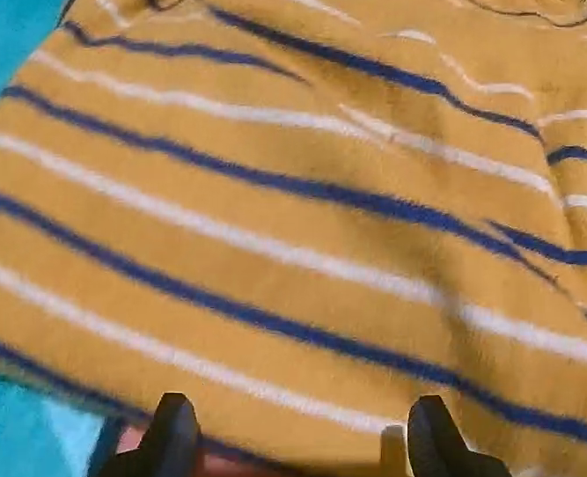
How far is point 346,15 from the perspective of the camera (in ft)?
0.63

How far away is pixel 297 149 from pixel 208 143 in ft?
0.10

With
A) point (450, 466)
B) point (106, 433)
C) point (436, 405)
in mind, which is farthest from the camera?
point (106, 433)

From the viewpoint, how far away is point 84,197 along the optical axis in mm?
158

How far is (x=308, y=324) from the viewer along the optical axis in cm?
14.7

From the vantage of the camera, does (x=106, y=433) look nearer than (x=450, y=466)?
No

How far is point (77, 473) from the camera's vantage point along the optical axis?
0.15 m

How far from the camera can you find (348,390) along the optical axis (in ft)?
0.47

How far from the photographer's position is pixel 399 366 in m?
0.14

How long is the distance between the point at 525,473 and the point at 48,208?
160 millimetres

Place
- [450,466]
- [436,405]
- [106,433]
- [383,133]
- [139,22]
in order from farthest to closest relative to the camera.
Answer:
1. [139,22]
2. [383,133]
3. [106,433]
4. [436,405]
5. [450,466]

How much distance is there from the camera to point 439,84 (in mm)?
175

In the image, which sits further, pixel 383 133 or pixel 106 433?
pixel 383 133

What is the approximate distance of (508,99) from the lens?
0.585ft

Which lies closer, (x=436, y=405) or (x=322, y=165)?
(x=436, y=405)

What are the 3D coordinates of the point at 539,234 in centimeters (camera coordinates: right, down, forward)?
(7.8, -0.2, 16.0)

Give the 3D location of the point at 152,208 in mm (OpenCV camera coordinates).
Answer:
(-42, -9, 158)

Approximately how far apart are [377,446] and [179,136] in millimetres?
112

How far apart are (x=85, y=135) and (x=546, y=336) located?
152 millimetres

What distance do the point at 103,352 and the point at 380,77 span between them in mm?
126

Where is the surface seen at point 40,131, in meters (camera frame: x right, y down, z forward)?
(-0.087, -0.037, 0.169)

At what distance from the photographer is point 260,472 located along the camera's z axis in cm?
14.8

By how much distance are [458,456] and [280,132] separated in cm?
10.8
